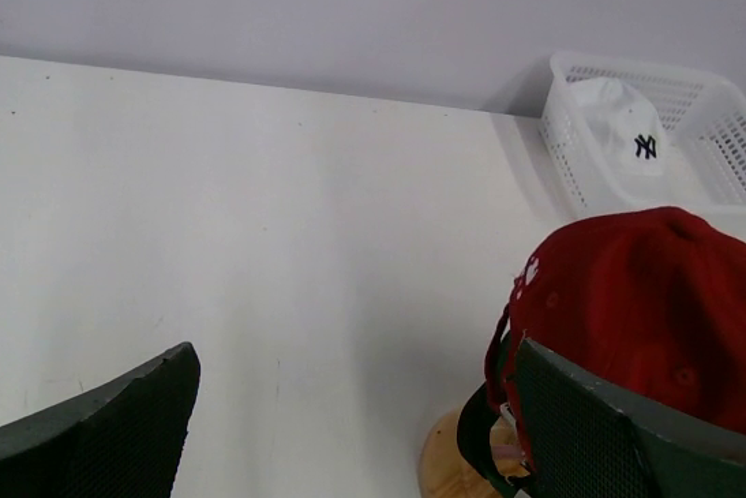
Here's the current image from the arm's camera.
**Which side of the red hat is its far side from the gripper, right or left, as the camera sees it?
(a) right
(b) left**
a

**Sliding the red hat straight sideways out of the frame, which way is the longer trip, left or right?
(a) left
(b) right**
a

